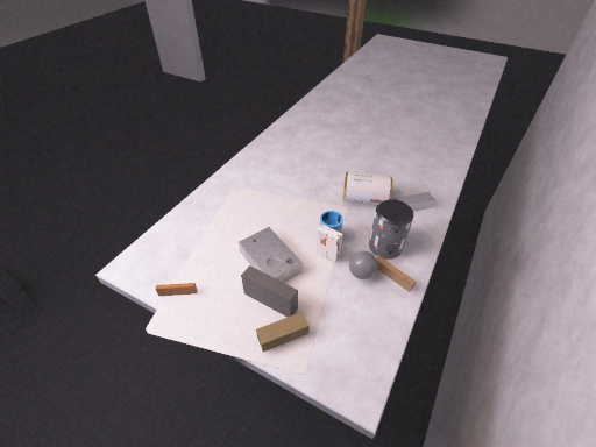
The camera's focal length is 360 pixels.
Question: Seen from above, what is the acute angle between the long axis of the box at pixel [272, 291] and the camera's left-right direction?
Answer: 31 deg.

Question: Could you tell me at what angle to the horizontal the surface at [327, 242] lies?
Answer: 90 deg.

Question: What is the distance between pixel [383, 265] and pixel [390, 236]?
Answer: 6.2 cm.

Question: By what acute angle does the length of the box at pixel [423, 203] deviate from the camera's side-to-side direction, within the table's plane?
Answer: 17 deg.

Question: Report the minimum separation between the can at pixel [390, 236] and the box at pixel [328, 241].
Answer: 7.2 cm.

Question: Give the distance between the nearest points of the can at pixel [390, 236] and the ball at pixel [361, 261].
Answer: 3.0 cm.

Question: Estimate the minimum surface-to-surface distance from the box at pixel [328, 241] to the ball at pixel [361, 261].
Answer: 2.8 cm.

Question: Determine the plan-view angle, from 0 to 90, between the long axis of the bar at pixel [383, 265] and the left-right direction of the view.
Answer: 46 deg.

